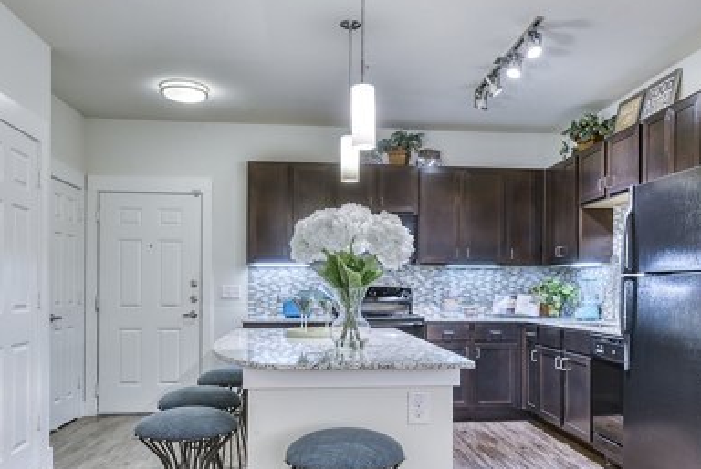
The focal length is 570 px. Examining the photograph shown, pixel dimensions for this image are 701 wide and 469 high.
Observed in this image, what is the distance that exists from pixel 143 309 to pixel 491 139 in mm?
3622

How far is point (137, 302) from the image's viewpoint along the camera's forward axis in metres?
5.07

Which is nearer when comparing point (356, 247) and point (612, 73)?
point (356, 247)

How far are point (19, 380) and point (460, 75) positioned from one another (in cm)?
344

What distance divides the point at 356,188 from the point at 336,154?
1.77 ft

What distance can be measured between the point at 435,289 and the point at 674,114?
256 cm

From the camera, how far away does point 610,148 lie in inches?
163

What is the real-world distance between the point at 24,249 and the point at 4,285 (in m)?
0.31

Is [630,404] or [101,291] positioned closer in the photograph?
[630,404]

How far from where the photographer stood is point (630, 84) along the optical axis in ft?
14.2

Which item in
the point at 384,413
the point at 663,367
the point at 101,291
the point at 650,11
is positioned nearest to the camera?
the point at 384,413

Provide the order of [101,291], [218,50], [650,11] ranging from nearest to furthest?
[650,11] < [218,50] < [101,291]

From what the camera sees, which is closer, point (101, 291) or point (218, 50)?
point (218, 50)

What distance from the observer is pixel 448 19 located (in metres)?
3.31

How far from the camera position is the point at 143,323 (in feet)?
16.6

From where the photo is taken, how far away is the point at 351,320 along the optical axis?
2.28m

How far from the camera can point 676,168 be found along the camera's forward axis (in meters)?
3.36

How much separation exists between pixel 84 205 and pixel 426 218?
118 inches

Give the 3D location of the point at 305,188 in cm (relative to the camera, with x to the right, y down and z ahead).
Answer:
(-39, -39, 508)

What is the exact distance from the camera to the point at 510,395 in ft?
15.3

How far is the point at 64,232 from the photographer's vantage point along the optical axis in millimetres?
4708

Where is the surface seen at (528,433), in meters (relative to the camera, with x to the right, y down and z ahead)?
(1.41, 1.58, 4.32)

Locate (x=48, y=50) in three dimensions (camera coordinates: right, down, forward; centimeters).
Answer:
(-189, -114, 374)
